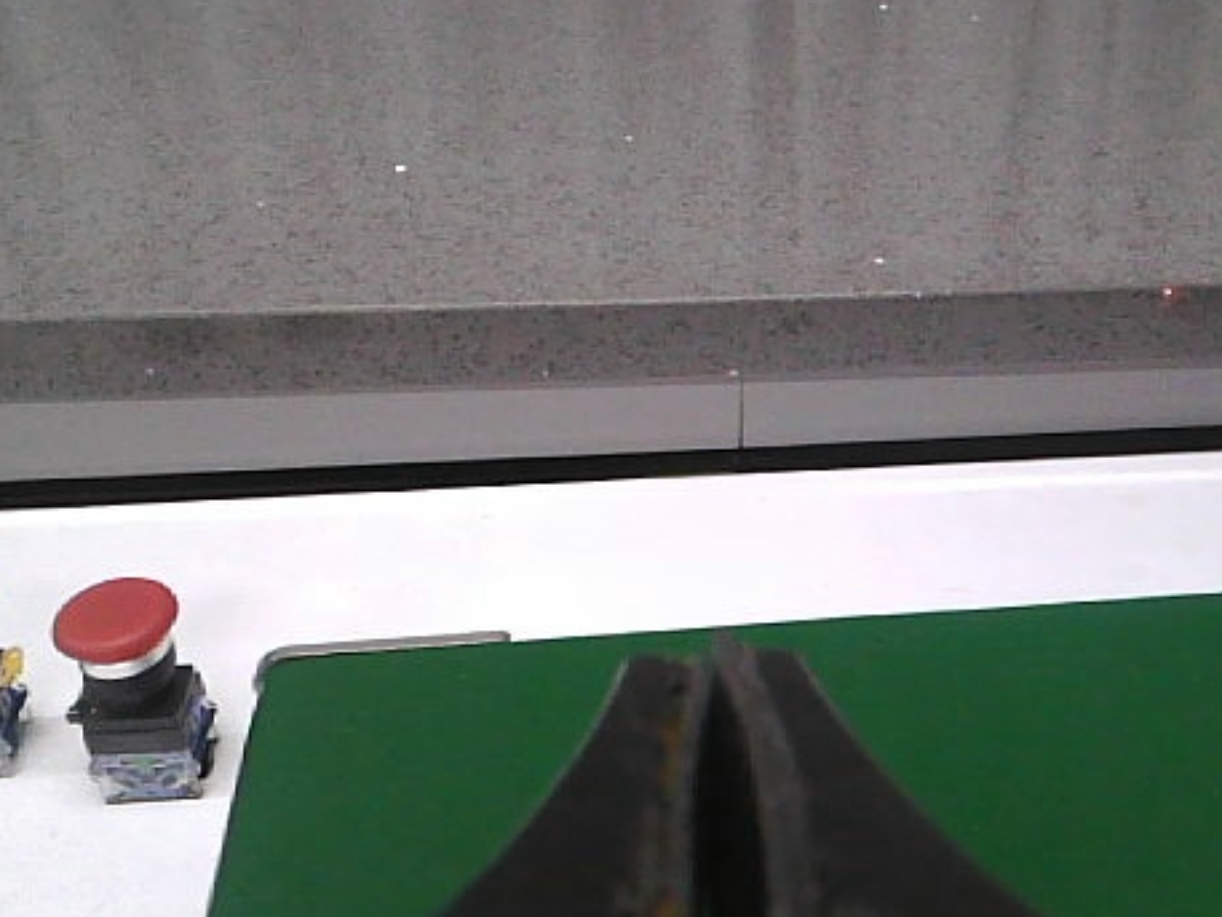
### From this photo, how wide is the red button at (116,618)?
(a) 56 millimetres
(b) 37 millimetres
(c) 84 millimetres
b

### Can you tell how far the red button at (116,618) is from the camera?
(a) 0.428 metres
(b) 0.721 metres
a

